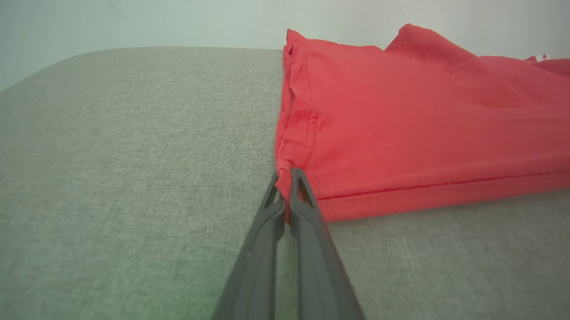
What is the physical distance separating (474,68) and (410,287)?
0.862 feet

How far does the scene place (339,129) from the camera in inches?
6.24

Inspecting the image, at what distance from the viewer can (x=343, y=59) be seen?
25.1 cm

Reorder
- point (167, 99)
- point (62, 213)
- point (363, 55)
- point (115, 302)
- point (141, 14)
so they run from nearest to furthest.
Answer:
point (115, 302) → point (62, 213) → point (167, 99) → point (363, 55) → point (141, 14)

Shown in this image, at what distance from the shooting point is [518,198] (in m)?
0.124

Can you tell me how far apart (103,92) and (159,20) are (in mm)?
340

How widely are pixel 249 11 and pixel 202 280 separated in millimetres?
485

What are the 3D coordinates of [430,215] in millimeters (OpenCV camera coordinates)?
(79, 25, 116)

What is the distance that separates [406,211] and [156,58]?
0.984 feet

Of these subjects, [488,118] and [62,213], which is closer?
[62,213]

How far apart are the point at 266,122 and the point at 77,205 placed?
0.398ft

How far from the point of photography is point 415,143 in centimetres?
15.0

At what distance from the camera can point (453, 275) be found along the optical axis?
9.5 cm

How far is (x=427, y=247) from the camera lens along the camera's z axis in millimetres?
103

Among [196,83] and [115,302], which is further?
[196,83]

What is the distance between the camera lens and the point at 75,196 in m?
0.114

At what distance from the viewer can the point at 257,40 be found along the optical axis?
453mm

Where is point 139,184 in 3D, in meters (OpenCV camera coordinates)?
(-0.082, 0.008, 0.120)

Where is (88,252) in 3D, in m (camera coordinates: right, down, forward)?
(-0.090, 0.038, 0.096)

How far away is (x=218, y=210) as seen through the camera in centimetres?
11.1

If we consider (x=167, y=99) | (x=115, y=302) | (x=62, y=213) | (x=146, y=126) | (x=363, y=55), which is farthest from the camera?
(x=363, y=55)

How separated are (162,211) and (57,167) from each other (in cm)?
8.5
